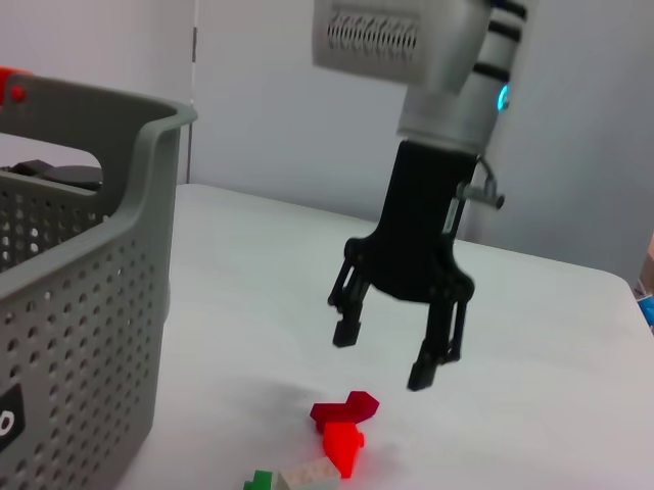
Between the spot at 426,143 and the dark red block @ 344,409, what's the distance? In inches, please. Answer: 7.4 inches
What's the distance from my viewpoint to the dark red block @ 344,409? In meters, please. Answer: 0.412 meters
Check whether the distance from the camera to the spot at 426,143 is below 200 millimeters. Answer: no
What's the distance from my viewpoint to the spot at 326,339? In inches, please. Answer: 20.3 inches
